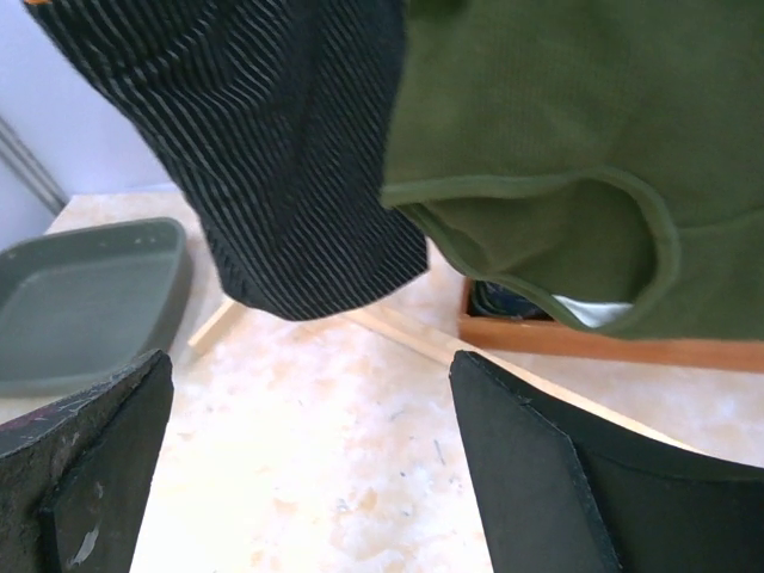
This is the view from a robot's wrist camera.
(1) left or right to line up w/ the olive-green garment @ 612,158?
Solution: Right
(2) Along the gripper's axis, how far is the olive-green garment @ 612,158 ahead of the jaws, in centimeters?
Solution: 6.1 cm
